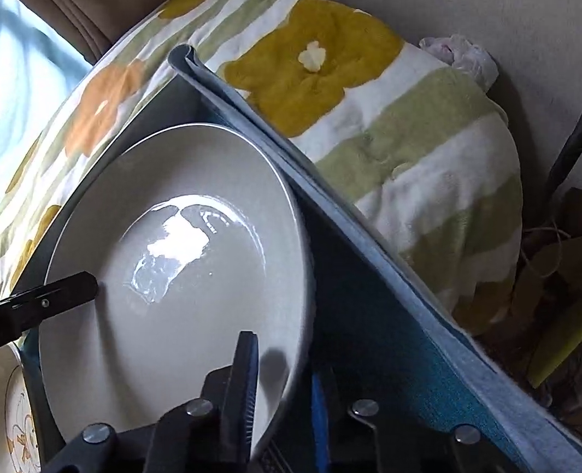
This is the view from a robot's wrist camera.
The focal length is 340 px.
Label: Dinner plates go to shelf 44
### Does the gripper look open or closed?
The gripper looks open, with its dark fingers spread apart.

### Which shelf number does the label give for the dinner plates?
Shelf 44

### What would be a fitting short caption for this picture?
White plate on a blue surface

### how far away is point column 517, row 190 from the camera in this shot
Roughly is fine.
33 centimeters.

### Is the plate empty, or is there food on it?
Empty

